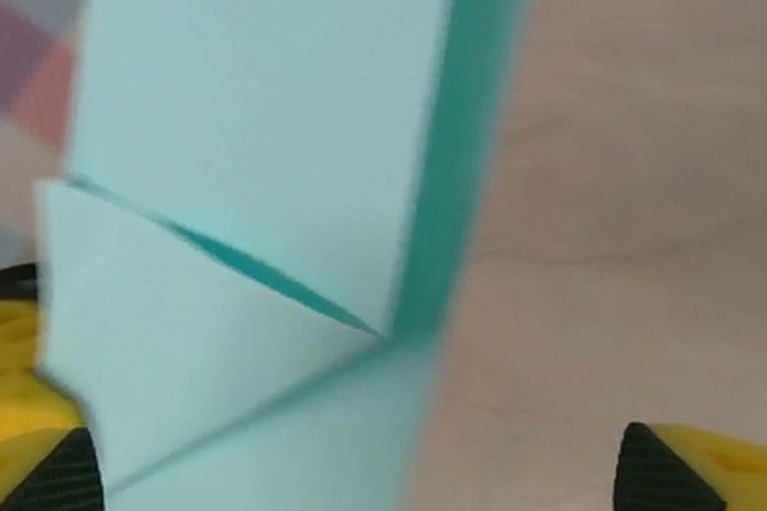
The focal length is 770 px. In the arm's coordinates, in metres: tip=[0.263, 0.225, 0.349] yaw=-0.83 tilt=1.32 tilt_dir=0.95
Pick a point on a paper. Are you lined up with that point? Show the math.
Paper: pixel (296, 36)
Where the gripper would land, going straight down: below the picture
Gap right in the picture ≈ 0.006 m
Gap up in the picture ≈ 0.061 m
Picture right, in the arm's axes = (cos(yaw), sin(yaw)) = (cos(-0.83), sin(-0.83)) = (0.675, -0.738)
Picture up, in the arm's axes = (-sin(yaw), cos(yaw)) = (0.738, 0.675)
Move = gap right × picture right + gap up × picture up = 0.006 × (0.675, -0.738) + 0.061 × (0.738, 0.675) = (0.049, 0.037) m
New position = tip + move = (0.263, 0.225) + (0.049, 0.037) = (0.312, 0.262) m
Distance to move = √(0.049² + 0.037²) = 0.061 m
Lined up (within 0.02 m)? 0.061 ≥ 0.02, so no
